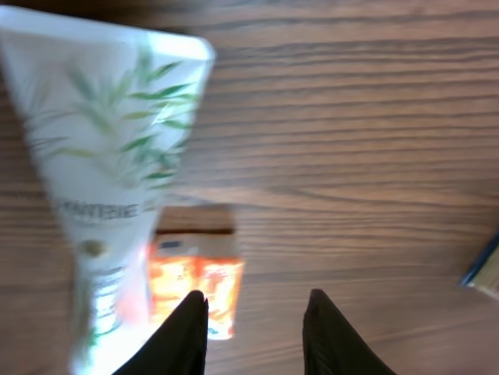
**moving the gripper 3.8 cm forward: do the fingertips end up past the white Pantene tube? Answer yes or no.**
no

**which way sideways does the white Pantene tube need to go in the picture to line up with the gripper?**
right

